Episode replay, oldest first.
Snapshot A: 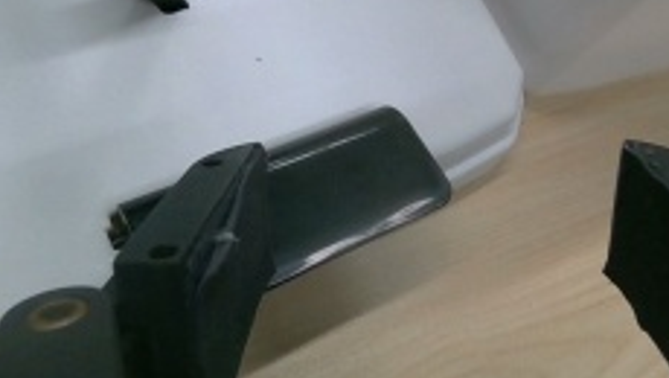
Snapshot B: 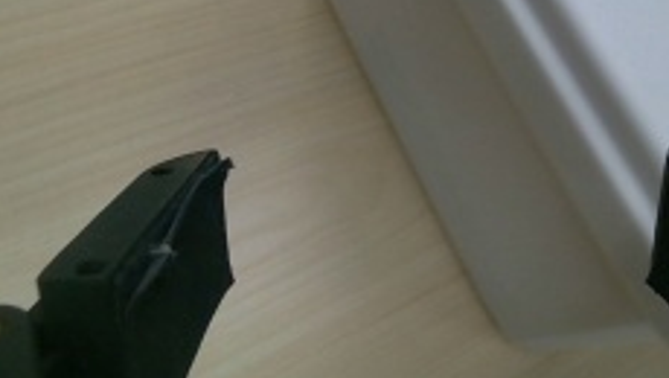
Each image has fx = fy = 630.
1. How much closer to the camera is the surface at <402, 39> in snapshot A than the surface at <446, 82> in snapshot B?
41 mm.
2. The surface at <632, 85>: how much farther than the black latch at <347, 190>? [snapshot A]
88 mm.
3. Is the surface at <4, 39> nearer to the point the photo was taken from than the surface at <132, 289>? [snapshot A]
No.
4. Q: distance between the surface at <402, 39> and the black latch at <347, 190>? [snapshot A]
58 mm.
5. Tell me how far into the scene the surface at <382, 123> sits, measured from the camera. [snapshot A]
150 mm.
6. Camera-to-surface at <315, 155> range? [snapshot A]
143 mm.
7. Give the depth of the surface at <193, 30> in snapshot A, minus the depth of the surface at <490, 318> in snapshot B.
-105 mm.
